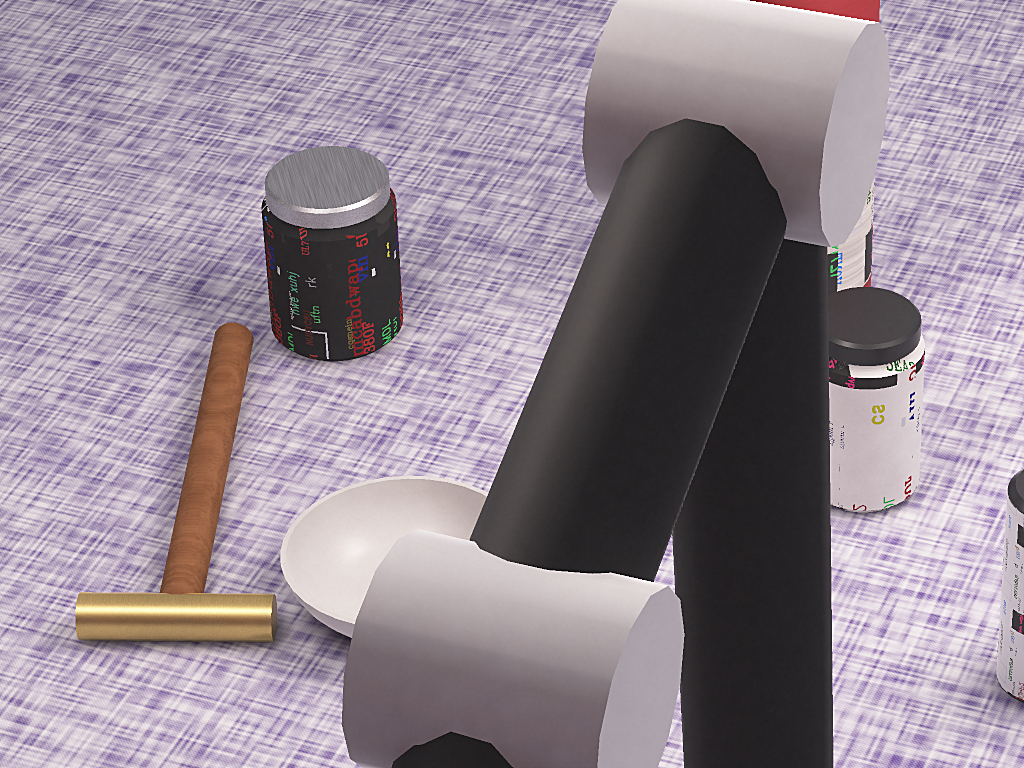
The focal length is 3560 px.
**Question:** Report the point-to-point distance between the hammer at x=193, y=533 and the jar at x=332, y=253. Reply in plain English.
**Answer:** The vector from the hammer at x=193, y=533 to the jar at x=332, y=253 has a length of 0.22m.

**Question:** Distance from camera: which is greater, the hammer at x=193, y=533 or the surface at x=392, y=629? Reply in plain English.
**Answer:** When the hammer at x=193, y=533 and the surface at x=392, y=629 are compared by camera distance, the farther is the hammer at x=193, y=533.

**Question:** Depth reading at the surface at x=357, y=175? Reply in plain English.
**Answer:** The depth of the surface at x=357, y=175 is 2.19m.

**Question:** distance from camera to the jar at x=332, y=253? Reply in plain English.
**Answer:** The range from the camera to the jar at x=332, y=253 is 2.17m.

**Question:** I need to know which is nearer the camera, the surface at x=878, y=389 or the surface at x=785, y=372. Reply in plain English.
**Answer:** Weighing the surface at x=878, y=389 against the surface at x=785, y=372 for camera distance, the nearer is the surface at x=785, y=372.

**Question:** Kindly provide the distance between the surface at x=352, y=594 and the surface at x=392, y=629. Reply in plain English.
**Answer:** The estimated distance from the surface at x=392, y=629 to the surface at x=352, y=594 is 0.93m.

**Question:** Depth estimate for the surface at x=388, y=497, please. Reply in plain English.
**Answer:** The surface at x=388, y=497 lies at roughly 2.06m from the camera.

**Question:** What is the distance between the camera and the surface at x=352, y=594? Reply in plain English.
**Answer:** The surface at x=352, y=594 sits 2.03m from the camera.

